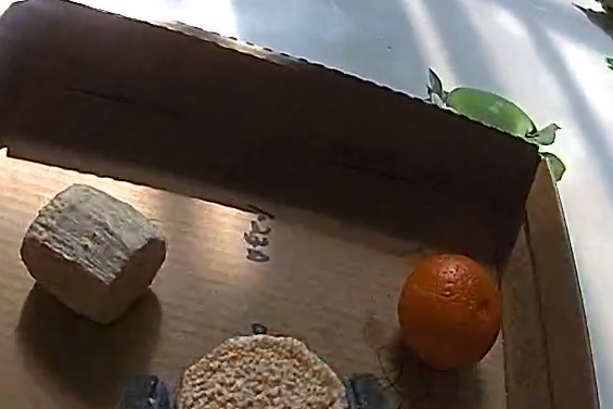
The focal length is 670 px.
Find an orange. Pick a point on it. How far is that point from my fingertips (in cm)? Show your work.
Where the fingertips would meet: pixel (253, 392), depth ≈ 13.1 cm
Orange: pixel (447, 308), depth ≈ 19.1 cm
Forward = object depth − fingertip depth = 19.1 − 13.1 = 6.0 cm
Right of the fingertips ≈ 5.7 cm
Down from the fingertips ≈ -0.8 cm
Distance = √(forward² + right² + down²) = √(6.0² + 5.7² + (-0.8)²) = 8.3 cm
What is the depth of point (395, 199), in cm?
24.4
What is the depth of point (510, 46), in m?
0.344
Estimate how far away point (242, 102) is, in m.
0.231
